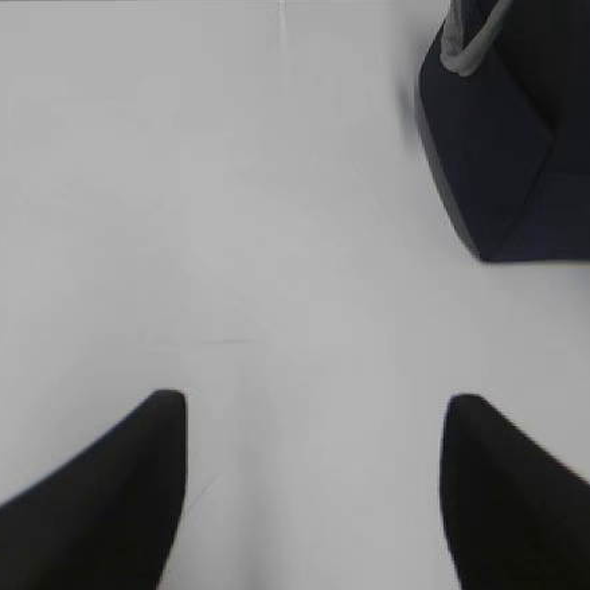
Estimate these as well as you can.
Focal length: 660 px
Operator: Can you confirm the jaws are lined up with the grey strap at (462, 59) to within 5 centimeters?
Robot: No.
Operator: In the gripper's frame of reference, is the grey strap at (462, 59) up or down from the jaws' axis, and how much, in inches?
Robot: up: 2
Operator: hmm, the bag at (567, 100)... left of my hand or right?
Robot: right
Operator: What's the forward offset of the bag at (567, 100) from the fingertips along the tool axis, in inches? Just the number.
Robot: 12
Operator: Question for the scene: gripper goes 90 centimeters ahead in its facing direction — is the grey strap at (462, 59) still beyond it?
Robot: No.
